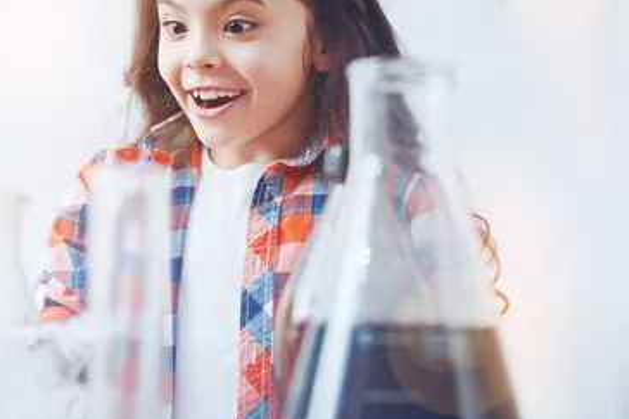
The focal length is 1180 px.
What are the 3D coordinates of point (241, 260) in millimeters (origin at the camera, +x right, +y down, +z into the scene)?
(-54, 37, 868)

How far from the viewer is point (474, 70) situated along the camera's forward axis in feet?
2.98

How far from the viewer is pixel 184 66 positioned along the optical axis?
862mm

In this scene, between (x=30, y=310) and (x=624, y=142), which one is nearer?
(x=30, y=310)

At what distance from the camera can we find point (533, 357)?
90cm

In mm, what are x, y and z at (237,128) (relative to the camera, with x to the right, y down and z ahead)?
(-57, -59, 869)

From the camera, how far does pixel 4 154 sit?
94 centimetres

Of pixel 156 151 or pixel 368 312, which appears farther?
pixel 156 151

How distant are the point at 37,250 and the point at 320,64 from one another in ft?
0.85

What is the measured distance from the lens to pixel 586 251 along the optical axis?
90 cm

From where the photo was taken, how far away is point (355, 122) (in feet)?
1.89

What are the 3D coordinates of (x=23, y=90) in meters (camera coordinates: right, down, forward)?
(-0.23, -0.09, 0.94)

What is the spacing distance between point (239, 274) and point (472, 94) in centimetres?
23

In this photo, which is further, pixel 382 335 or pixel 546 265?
pixel 546 265

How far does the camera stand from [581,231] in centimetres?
90

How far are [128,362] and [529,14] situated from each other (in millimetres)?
519

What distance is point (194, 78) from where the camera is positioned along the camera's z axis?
857 mm

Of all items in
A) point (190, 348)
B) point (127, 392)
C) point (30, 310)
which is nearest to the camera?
point (127, 392)

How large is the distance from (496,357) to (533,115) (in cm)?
39

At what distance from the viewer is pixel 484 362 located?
541mm

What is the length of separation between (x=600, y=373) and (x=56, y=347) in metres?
0.46

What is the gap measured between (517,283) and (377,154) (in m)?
0.36

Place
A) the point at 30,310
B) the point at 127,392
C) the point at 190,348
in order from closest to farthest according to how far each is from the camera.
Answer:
the point at 127,392 < the point at 30,310 < the point at 190,348
